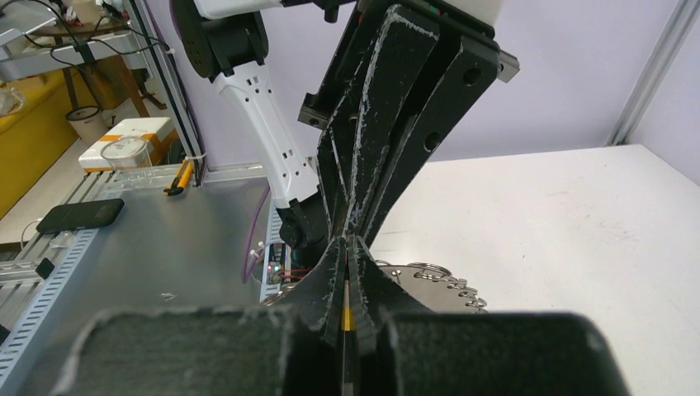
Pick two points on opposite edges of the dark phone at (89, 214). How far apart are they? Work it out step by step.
Physical span ≈ 16.0 cm
Opposite edges: (41, 221), (120, 211)
Apparent span = √((120 - 41)² + (221 - 211)²) = 80 px
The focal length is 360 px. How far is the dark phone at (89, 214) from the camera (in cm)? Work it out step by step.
Depth = focal length × physical span / apparent span = 360 × 16.0 / 80 = 72.0 cm
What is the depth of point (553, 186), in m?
0.73
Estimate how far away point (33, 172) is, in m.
2.08
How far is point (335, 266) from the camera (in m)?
0.11
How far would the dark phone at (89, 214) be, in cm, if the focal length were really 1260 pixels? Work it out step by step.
Depth = focal length × physical span / apparent span = 1260 × 16.0 / 80 = 252.0 cm
